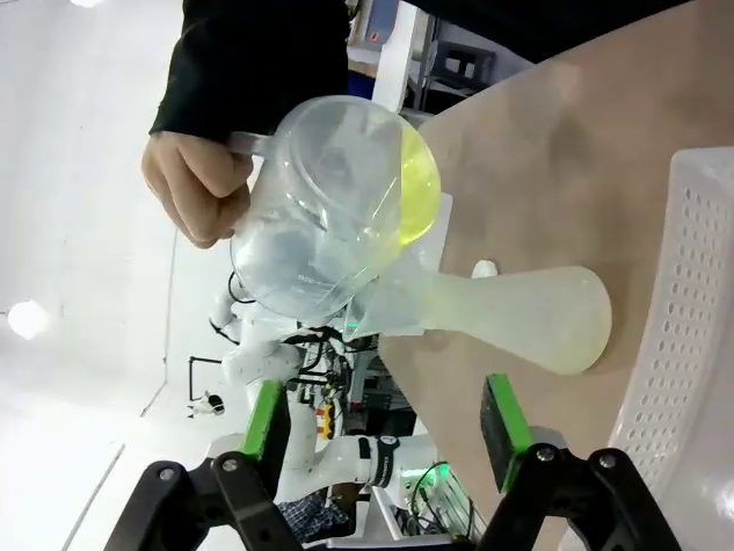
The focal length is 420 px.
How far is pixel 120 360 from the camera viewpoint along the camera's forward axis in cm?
392.9

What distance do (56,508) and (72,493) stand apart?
0.225 metres

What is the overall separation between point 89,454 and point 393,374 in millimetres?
3317

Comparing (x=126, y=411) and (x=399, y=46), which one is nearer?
(x=399, y=46)

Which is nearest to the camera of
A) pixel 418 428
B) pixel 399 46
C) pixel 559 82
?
pixel 559 82

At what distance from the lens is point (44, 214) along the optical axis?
3.432 meters

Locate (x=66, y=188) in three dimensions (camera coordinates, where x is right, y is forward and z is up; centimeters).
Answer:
(-307.6, 345.7, 90.3)

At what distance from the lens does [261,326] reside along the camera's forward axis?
998 mm

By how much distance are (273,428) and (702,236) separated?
0.266m

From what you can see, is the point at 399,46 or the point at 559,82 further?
the point at 399,46

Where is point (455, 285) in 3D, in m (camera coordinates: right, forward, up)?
(0.068, 0.319, -0.008)

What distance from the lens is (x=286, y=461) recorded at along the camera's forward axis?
824mm

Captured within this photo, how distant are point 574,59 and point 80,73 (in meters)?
4.665

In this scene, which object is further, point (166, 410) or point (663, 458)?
point (166, 410)

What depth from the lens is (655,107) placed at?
0.955 feet

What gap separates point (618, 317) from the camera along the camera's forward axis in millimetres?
324

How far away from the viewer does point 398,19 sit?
1.423 m

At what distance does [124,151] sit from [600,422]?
4.374 meters

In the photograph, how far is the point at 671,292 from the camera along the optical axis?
0.676 feet

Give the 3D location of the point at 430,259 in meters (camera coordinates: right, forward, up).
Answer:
(0.114, 0.745, 0.029)

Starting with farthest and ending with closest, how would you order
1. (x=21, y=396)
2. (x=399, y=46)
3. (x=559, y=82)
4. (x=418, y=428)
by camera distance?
(x=21, y=396) → (x=399, y=46) → (x=418, y=428) → (x=559, y=82)

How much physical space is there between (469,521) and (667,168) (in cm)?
72.3

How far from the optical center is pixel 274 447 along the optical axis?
111mm
